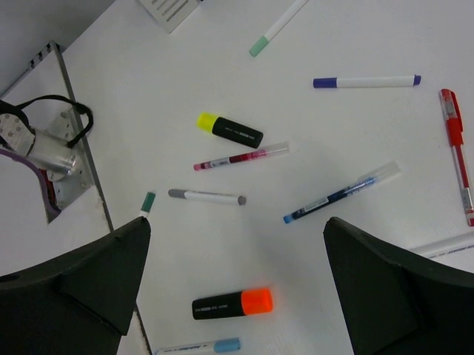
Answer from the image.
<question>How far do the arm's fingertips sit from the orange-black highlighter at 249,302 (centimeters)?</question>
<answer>22.1</answer>
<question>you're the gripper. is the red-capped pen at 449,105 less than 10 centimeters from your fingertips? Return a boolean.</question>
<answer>False</answer>
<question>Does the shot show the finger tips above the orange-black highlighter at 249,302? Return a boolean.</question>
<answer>True</answer>
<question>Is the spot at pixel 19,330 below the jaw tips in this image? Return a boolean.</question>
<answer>True</answer>
